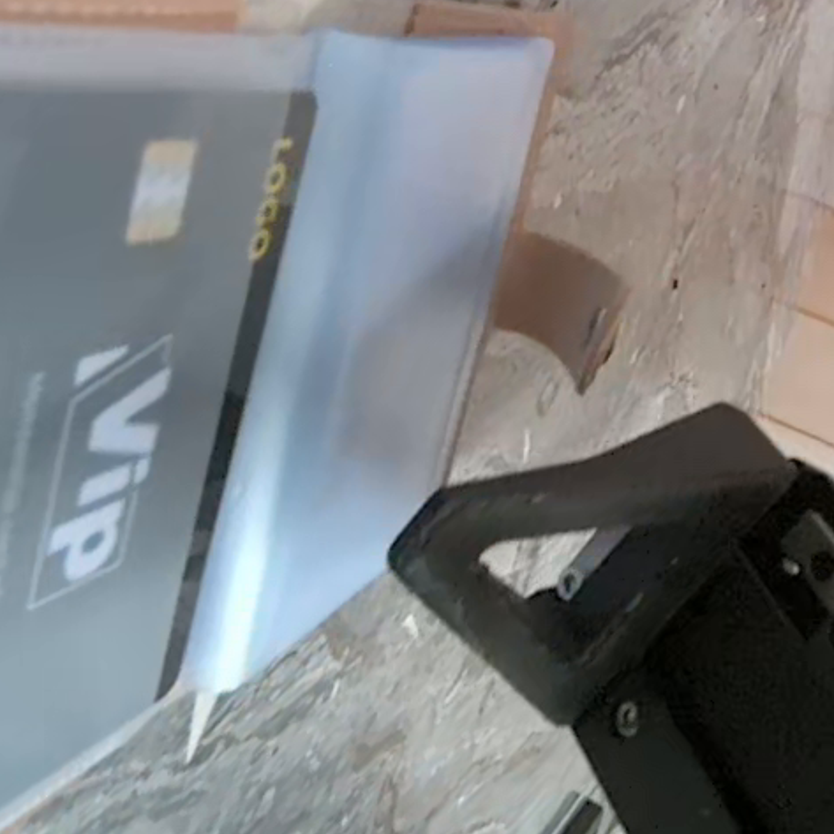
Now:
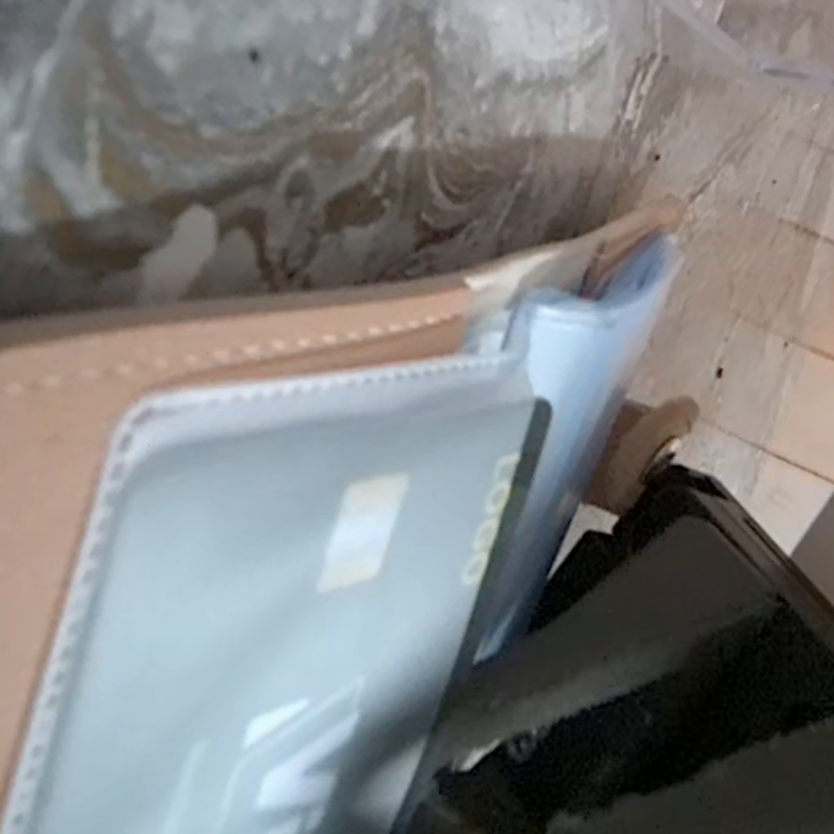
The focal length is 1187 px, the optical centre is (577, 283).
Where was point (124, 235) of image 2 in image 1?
out of view
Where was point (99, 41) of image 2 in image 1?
out of view
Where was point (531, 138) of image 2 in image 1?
out of view
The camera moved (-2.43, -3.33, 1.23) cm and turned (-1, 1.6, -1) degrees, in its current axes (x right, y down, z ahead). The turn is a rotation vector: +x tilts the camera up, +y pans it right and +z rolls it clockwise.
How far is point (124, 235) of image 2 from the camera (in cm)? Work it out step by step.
Same point in image 1: out of view, so can't triangulate
Estimated depth ≈ 8.7 cm
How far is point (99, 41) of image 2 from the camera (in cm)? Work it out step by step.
Same point in image 1: out of view, so can't triangulate
Estimated depth ≈ 7.8 cm
